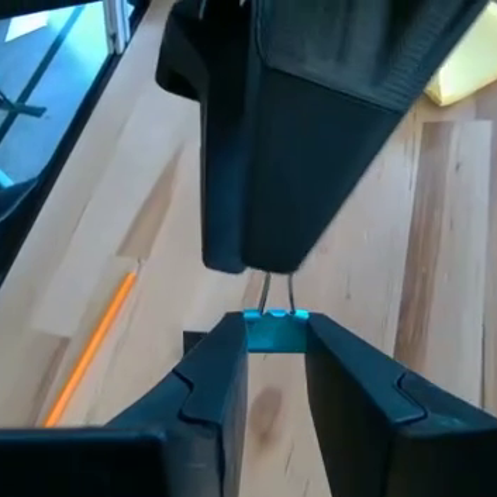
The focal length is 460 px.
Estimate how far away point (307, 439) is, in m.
0.248
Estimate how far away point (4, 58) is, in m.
2.467
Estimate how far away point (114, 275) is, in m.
0.349
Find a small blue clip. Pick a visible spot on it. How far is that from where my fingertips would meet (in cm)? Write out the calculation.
Where the fingertips would meet: pixel (281, 332), depth ≈ 10.9 cm
Small blue clip: pixel (276, 325), depth ≈ 10.8 cm
Ahead = object depth − fingertip depth = 10.8 − 10.9 = -0.1 cm
Right of the fingertips ≈ -0.1 cm
Down from the fingertips ≈ -0.2 cm
Straight-line distance = √(ahead² + right² + down²) = √((-0.1)² + (-0.1)² + (-0.2)²) = 0.2 cm
